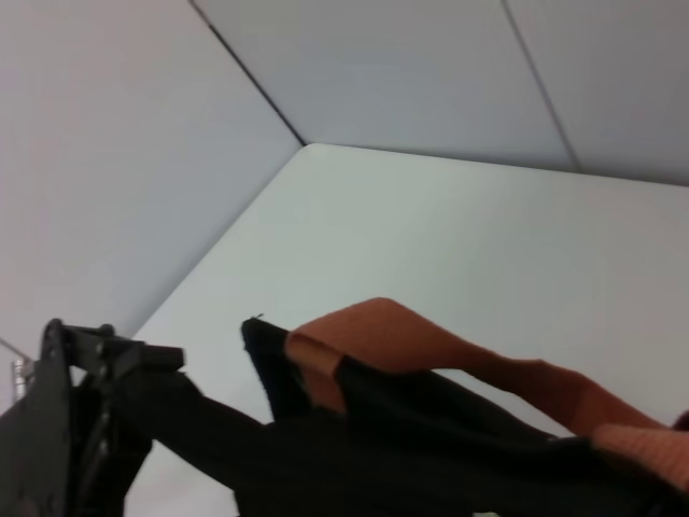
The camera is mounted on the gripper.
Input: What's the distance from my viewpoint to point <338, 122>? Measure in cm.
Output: 74.0
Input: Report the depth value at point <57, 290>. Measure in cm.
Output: 70.5
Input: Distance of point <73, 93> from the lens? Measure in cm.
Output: 66.4
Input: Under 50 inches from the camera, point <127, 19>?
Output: Yes
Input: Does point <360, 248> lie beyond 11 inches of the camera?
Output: Yes
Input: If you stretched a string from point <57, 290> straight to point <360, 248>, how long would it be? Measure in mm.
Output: 333
